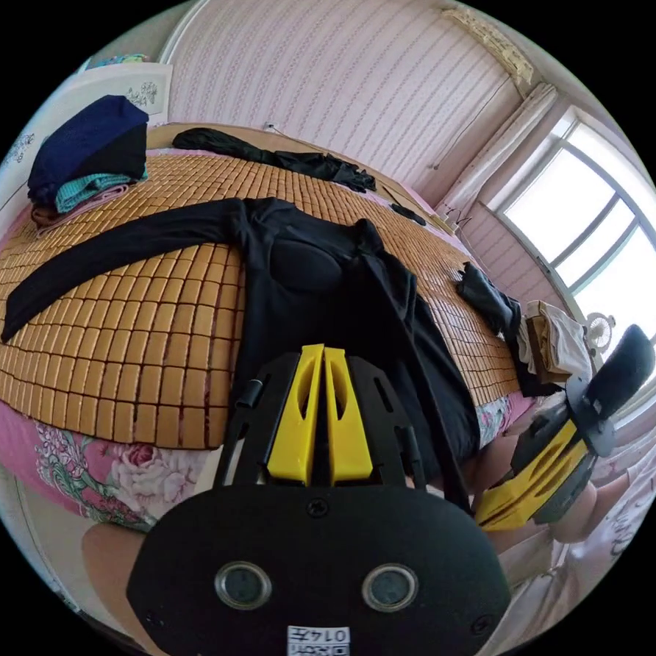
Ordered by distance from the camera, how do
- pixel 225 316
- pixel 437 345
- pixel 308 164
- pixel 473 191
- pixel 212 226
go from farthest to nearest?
1. pixel 473 191
2. pixel 308 164
3. pixel 437 345
4. pixel 212 226
5. pixel 225 316

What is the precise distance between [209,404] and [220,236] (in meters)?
0.265

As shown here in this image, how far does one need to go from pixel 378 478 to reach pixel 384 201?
1.129 m

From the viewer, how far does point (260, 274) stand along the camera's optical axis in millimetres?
280

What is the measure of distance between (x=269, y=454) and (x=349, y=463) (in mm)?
27

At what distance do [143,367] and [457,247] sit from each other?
151.4 cm

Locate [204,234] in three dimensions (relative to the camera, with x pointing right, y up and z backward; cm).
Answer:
(-19.8, 15.3, -28.2)

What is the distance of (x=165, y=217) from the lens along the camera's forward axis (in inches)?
10.65

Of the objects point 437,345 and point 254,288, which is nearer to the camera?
point 254,288

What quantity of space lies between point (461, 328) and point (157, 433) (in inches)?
25.47

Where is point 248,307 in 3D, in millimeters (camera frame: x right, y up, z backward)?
(-98, 27, -245)

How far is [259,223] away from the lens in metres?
0.355

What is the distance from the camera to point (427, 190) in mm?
1798

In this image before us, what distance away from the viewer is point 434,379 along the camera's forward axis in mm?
337

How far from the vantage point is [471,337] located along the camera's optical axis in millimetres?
503

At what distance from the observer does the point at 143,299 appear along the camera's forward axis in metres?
0.197

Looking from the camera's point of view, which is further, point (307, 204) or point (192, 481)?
point (307, 204)

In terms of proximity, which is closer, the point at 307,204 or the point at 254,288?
the point at 254,288

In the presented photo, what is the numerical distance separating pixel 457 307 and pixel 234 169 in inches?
32.06

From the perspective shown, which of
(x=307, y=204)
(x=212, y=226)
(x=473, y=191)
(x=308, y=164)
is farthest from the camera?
(x=473, y=191)

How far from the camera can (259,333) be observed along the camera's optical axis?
0.774 feet

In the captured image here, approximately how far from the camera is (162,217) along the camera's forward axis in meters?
0.268

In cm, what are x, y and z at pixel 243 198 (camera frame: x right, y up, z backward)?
(-19.5, 30.9, -41.4)
